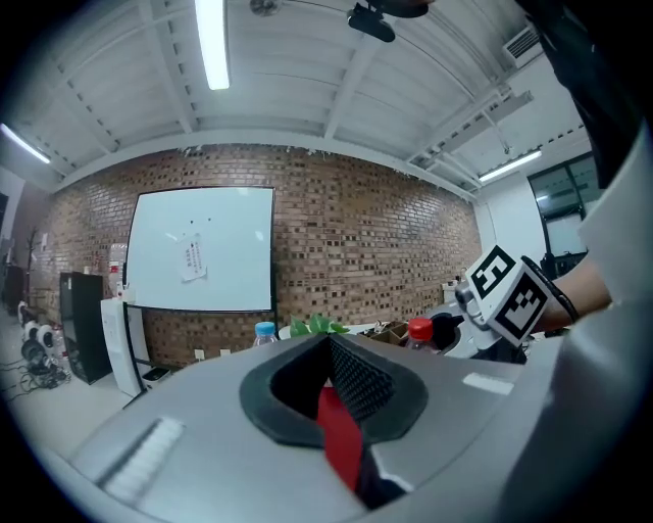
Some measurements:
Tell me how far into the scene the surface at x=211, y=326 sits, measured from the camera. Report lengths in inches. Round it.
I'd estimate 43 in.
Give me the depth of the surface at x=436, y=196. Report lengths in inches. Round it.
Its depth is about 87 in.
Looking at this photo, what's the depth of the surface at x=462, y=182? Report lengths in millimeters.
It's 2726 mm away.
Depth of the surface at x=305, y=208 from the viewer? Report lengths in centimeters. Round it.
It's roughly 147 cm from the lens.
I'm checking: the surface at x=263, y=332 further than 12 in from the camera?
Nope
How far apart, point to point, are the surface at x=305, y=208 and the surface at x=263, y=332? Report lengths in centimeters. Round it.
Around 139 cm, point to point.
